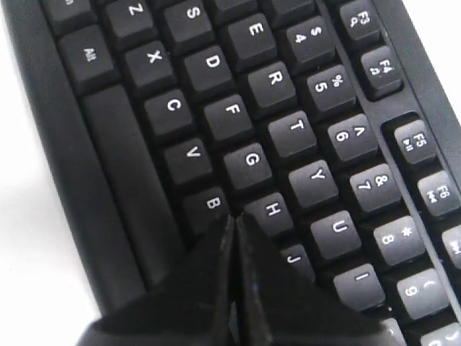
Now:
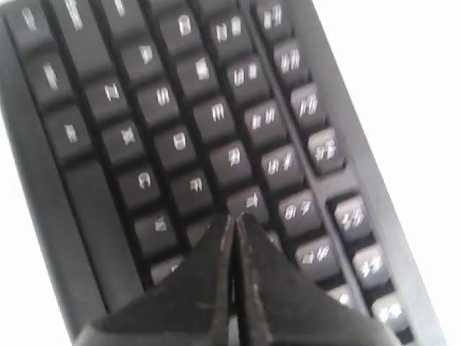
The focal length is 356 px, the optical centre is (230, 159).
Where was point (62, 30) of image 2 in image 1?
out of view
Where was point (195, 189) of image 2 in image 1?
[233, 116]
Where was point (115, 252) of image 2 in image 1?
[144, 188]
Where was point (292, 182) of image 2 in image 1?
[341, 109]
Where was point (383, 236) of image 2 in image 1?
[448, 164]
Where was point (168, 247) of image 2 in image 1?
[204, 181]
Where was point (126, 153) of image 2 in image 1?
[153, 76]
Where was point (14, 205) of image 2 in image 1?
[26, 145]
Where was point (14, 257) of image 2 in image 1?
[27, 203]
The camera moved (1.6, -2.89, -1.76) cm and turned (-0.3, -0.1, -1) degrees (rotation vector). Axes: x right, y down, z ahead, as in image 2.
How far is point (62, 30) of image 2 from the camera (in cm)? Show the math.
Same point in image 1: out of view, so can't triangulate
Estimated depth ≈ 15.2 cm
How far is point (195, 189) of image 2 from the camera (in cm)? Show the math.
Same point in image 1: (233, 116)
Lens distortion: small
Corrected for the turn = (233, 116) rotated by (0.3, 0.1, 1) degrees = (234, 114)
Shift in y = 114 - 189 = -75 px
Pixels from centre = 114 - 159 = -45 px
Depth = (focal length · move down - pixels from centre · move ahead) / shift = (356 · (-2.89) - (-45) · (-1.76)) / (-75) = (-1028.84 - 79.2) / (-75) = -1108.04 / (-75) = 14.8 cm
